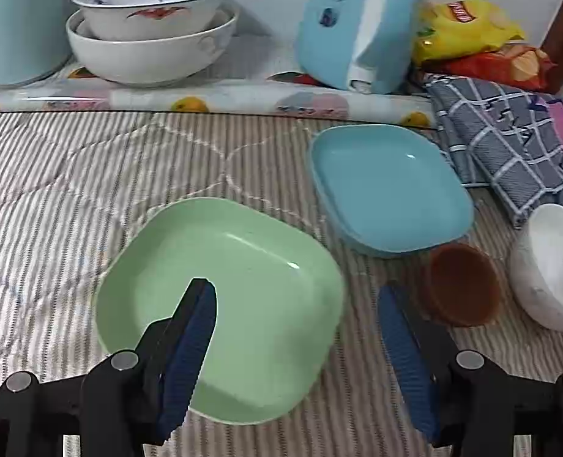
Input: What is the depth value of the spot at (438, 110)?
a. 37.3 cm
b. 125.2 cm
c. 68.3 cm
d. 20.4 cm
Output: a
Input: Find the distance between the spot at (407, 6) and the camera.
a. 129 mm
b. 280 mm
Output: b
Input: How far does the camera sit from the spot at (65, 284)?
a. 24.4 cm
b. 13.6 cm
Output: a
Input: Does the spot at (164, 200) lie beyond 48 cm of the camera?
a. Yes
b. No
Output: b
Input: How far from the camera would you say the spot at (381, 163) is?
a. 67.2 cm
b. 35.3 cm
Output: b
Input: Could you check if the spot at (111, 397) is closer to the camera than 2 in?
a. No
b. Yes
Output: a
